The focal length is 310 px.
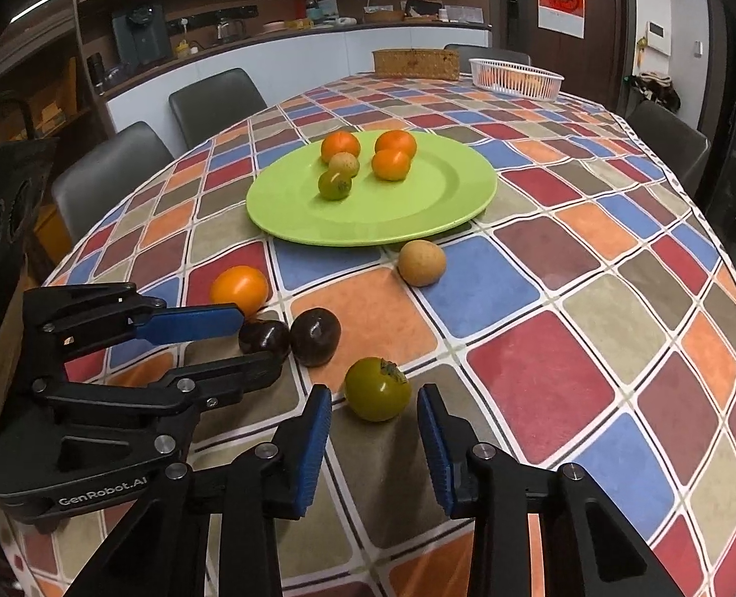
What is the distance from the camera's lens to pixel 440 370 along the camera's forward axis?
0.142 metres

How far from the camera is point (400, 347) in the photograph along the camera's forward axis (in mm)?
153

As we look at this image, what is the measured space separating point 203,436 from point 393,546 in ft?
0.336

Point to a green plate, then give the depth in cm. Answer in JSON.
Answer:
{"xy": [445, 205], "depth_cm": 21.2}

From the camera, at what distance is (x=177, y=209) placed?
0.299 m

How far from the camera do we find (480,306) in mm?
165

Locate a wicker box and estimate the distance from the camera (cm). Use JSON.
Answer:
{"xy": [416, 64], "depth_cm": 68.8}

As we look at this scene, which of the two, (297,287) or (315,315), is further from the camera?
(297,287)

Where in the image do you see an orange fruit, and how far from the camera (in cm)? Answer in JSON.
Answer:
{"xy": [239, 290], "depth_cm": 16.1}

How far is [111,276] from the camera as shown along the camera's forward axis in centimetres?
23.5

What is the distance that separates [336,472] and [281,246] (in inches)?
6.26

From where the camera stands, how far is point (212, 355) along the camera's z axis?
0.527 feet

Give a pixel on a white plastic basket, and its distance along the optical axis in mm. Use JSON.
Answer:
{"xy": [516, 79], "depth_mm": 544}

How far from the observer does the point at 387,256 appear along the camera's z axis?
0.199 m

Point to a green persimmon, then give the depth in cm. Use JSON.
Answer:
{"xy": [377, 389], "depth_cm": 11.7}

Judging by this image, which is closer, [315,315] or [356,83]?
[315,315]

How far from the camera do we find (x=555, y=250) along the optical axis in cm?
19.1

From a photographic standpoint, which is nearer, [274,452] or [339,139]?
[274,452]

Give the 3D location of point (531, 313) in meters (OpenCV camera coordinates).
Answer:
(0.092, 0.008, 0.158)

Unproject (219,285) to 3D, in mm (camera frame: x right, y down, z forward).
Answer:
(-84, -8, 163)

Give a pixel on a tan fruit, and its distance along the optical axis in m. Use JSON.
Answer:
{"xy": [421, 262], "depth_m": 0.165}

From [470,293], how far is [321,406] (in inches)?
4.37

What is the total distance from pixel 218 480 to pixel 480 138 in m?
0.412
